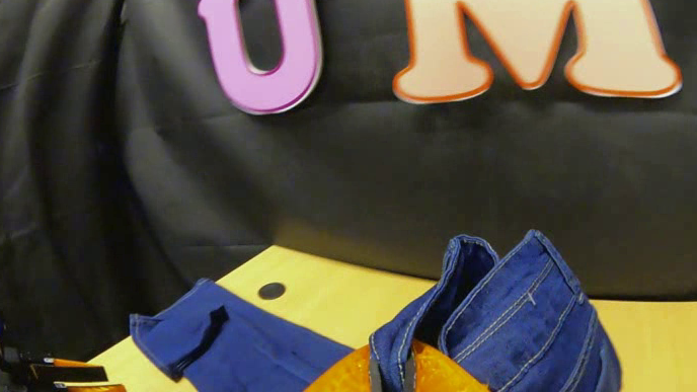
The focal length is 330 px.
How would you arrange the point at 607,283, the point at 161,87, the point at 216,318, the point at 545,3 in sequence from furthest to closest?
1. the point at 161,87
2. the point at 216,318
3. the point at 607,283
4. the point at 545,3

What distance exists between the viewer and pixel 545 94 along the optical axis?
1.024ft

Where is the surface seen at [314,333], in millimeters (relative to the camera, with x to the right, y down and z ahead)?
(-55, 227, 434)

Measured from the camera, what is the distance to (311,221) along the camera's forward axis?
0.592 m

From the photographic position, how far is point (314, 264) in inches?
24.97

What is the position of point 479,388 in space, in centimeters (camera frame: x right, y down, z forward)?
(4.2, 7.5, 8.5)

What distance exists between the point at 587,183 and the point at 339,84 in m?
0.367

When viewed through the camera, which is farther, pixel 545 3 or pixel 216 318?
pixel 216 318

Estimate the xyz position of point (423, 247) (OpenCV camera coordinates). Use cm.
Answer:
(11.9, 9.4, 49.9)

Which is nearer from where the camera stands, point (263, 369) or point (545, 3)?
point (545, 3)

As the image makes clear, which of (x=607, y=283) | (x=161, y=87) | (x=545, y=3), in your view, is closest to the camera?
(x=545, y=3)

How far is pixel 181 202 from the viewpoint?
742 mm

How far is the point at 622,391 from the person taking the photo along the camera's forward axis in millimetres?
202

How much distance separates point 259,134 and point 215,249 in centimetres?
38.6

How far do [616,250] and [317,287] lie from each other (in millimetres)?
498

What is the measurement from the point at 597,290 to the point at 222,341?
59.4 centimetres

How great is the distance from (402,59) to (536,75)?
0.550ft

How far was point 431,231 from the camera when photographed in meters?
0.479

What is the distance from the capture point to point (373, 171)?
0.477 m

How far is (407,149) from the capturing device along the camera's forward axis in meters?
0.435

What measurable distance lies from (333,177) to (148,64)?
0.577 meters

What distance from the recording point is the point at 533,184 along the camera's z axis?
1.213ft

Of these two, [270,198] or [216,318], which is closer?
[216,318]
